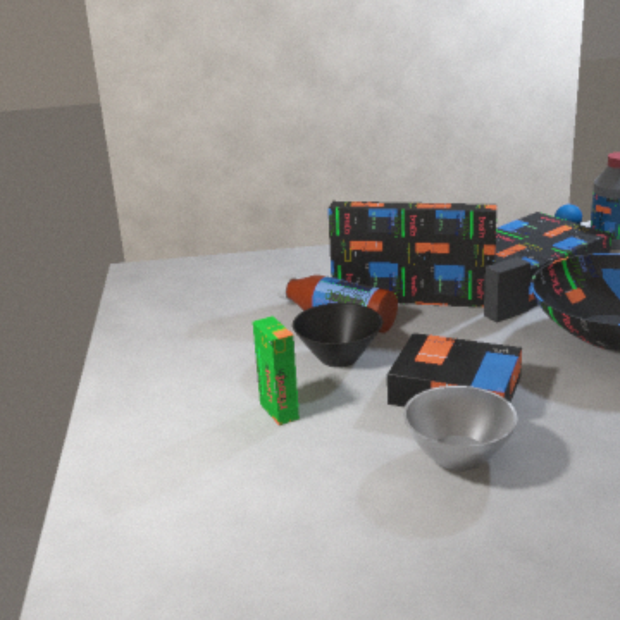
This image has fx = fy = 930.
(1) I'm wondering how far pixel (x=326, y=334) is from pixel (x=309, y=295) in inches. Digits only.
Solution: 2.9
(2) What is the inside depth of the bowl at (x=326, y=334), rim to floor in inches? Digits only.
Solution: 1.6
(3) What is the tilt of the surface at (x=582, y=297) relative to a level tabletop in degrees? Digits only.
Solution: 41
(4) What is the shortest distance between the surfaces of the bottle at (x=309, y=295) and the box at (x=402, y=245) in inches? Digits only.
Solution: 0.6
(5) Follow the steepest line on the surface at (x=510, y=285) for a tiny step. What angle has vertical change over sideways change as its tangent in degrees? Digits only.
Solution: 90
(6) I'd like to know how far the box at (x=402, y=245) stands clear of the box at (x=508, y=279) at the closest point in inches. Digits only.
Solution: 0.4
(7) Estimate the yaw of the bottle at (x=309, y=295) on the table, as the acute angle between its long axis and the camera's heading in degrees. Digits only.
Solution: 54
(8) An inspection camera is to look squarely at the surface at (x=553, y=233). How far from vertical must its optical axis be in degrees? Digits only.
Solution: 0
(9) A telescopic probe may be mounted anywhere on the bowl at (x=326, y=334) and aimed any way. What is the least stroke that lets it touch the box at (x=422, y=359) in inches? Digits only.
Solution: 1.3
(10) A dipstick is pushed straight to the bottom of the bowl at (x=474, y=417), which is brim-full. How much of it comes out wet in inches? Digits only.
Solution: 1.7
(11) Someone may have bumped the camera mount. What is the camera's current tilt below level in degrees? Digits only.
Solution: 26
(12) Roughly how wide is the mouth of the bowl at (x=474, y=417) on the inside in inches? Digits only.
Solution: 3.9
